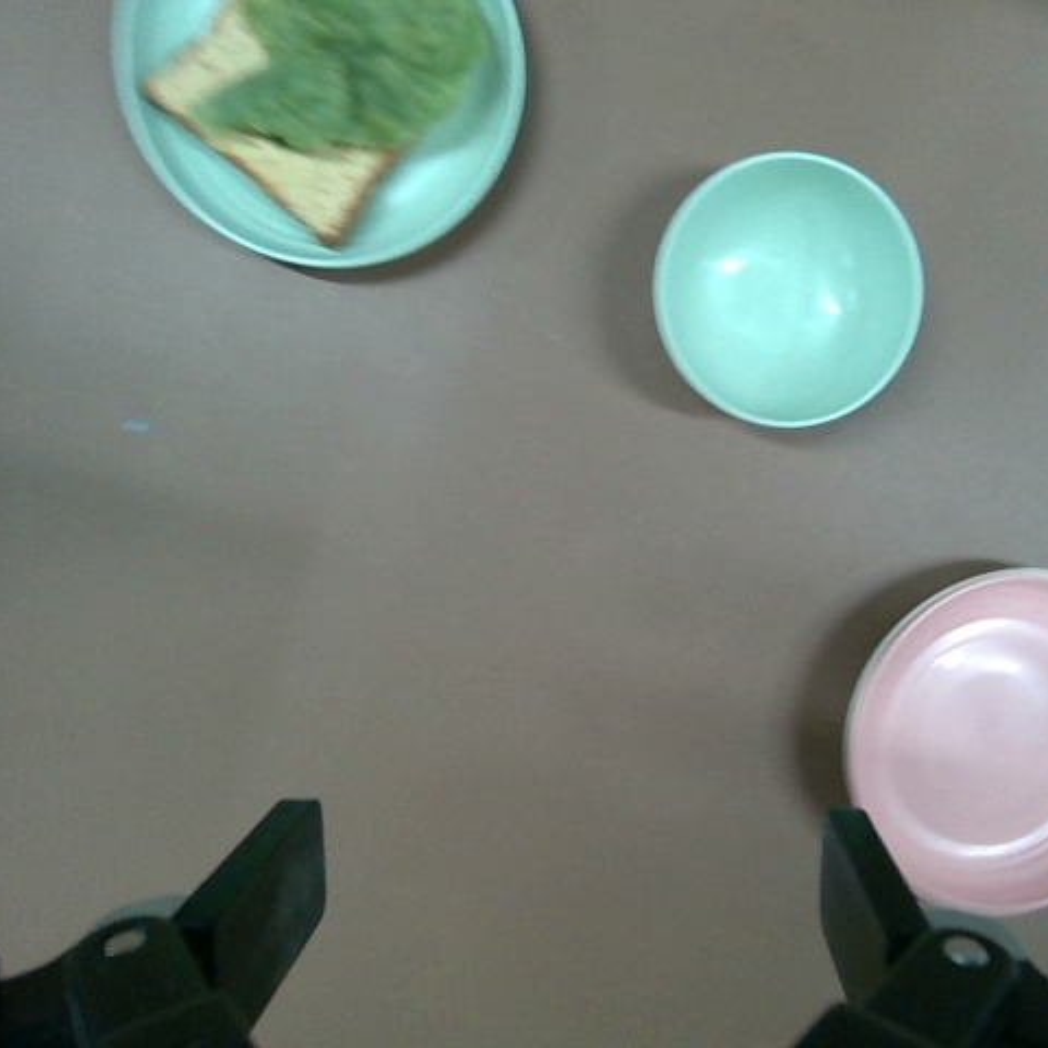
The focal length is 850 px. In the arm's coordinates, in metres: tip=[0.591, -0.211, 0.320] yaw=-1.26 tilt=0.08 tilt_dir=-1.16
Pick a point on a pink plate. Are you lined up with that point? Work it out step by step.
Pink plate: at (1016, 715)
Going straight down, the gripper lands at: (566, 597)
Gap right in the image ≈ 0.265 m
Gap up in the image ≈ -0.076 m
Image right, in the arm's axes = (cos(yaw), sin(yaw)) = (cos(-1.26), sin(-1.26)) = (0.306, -0.952)
Image up, in the arm's axes = (-sin(yaw), cos(yaw)) = (0.952, 0.306)
Move = gap right · image right + gap up · image up = 0.265 · (0.306, -0.952) + (-0.076) · (0.952, 0.306) = (0.009, -0.276) m
New position = tip + move = (0.591, -0.211) + (0.009, -0.276) = (0.600, -0.487) m
Length of the move = √(0.009² + (-0.276)²) = 0.276 m
Lined up (within 0.02 m)? 0.276 ≥ 0.02, so no
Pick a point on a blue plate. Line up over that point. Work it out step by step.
Blue plate: at (442, 180)
Going straight down, the gripper lands at: (566, 597)
Gap right in the image ≈ -0.061 m
Gap up in the image ≈ 0.228 m
Image right, in the arm's axes = (cos(yaw), sin(yaw)) = (cos(-1.26), sin(-1.26)) = (0.306, -0.952)
Image up, in the arm's axes = (-sin(yaw), cos(yaw)) = (0.952, 0.306)
Move = gap right · image right + gap up · image up = -0.061 · (0.306, -0.952) + 0.228 · (0.952, 0.306) = (0.198, 0.128) m
New position = tip + move = (0.591, -0.211) + (0.198, 0.128) = (0.789, -0.083) m
Length of the move = √(0.198² + 0.128²) = 0.236 m
Lined up to begin with (within 0.02 m)? 0.236 ≥ 0.02, so no
